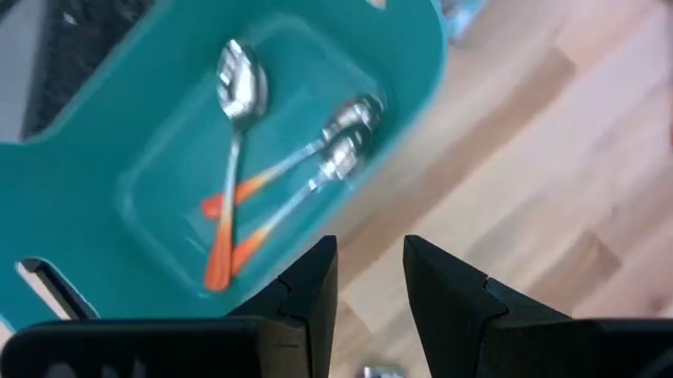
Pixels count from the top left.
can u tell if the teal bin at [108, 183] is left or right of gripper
left
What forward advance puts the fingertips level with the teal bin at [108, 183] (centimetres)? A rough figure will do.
17 centimetres
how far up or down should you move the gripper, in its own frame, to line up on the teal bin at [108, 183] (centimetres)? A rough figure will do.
3 centimetres down
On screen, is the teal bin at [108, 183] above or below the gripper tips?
above
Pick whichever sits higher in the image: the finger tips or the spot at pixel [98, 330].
the finger tips
